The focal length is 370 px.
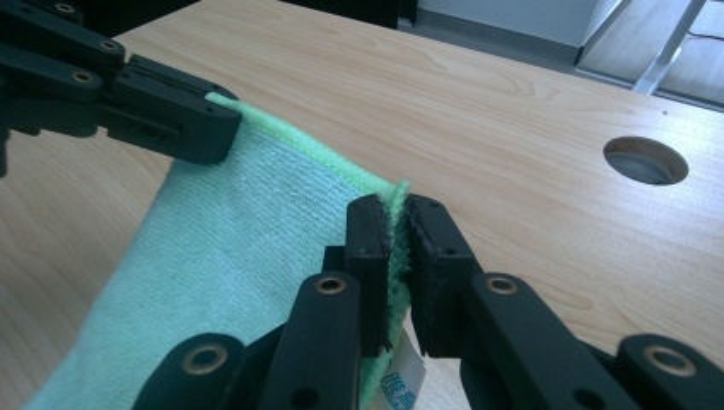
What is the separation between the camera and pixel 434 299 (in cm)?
7.6

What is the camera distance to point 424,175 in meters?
0.256

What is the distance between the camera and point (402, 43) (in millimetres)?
386

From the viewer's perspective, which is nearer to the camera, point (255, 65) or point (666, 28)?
point (255, 65)

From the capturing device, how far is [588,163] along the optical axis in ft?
0.833

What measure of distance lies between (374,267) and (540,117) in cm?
26.8

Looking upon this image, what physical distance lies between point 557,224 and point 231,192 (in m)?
0.188

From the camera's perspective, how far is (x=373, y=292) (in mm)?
76

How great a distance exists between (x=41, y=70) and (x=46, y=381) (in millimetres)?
154

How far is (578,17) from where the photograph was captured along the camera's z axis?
1.410 meters

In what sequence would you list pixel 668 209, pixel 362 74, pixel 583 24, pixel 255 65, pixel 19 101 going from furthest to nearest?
1. pixel 583 24
2. pixel 255 65
3. pixel 362 74
4. pixel 668 209
5. pixel 19 101

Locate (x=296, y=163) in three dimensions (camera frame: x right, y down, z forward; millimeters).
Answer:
(-21, -13, 118)

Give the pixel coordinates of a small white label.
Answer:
[402,380]

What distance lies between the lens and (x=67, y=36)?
0.122 meters

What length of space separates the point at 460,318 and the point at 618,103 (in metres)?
0.306

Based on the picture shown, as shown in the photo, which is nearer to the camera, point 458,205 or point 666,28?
point 458,205

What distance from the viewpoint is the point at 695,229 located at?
0.212 meters

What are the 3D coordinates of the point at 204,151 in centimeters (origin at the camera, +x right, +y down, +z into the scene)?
(-5.3, -1.8, 12.4)
